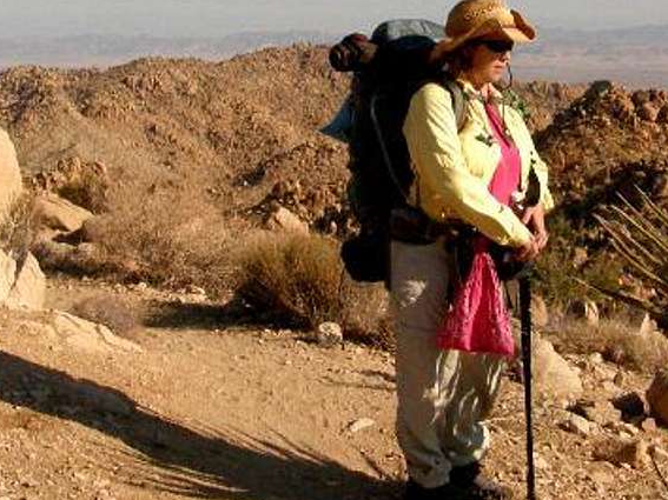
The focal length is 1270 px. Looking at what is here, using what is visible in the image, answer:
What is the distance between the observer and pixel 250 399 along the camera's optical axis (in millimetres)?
6491

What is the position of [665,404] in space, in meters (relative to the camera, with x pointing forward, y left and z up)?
(6.82, -1.80, -0.84)

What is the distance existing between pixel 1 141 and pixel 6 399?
29.4 feet

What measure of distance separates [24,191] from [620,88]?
25.6 feet

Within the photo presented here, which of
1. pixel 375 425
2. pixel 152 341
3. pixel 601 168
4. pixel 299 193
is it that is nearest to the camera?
pixel 375 425

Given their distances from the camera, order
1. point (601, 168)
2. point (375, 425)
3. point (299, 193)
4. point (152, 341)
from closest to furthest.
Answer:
point (375, 425)
point (152, 341)
point (601, 168)
point (299, 193)

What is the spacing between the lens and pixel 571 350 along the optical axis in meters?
8.47

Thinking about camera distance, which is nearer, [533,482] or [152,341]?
[533,482]

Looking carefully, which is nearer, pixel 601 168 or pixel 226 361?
pixel 226 361

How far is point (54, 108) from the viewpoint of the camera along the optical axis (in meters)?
28.6

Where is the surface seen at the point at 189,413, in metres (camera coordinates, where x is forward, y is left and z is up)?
(6.06, 0.68, -0.77)

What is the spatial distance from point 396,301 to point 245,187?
18.2 meters

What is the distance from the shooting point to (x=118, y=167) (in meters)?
23.0

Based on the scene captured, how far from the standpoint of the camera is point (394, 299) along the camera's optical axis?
4761mm

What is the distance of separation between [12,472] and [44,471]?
0.12m

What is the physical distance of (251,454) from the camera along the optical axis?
5.61m

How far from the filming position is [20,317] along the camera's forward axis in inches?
270

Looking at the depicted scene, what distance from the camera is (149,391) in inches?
246

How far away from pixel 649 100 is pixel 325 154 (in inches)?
331

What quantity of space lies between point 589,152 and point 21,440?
441 inches

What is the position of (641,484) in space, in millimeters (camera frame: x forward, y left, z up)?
(5712, -1398, -1068)

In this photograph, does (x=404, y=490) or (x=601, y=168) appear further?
(x=601, y=168)

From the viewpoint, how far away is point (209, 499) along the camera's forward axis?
4.89 meters
